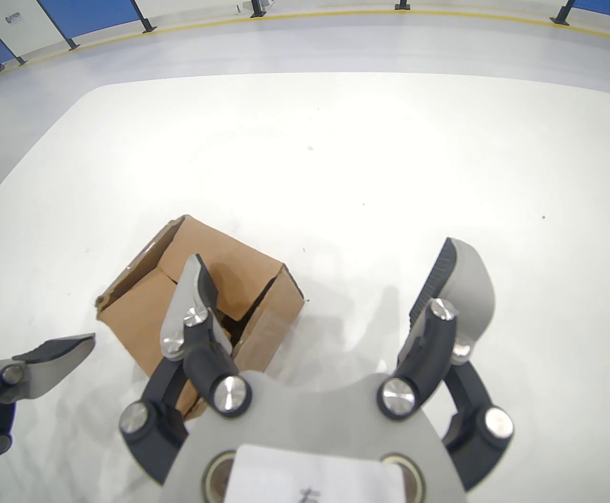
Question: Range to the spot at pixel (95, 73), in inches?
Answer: That's 87.7 in.

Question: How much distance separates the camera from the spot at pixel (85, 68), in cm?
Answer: Close to 235.2 cm.

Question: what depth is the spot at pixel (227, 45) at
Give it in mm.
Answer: Approximately 2049 mm.

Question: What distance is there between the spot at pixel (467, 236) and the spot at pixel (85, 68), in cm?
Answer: That's roughly 403.5 cm.

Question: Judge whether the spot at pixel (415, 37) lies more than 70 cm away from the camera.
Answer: Yes

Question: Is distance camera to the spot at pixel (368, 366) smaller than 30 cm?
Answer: Yes

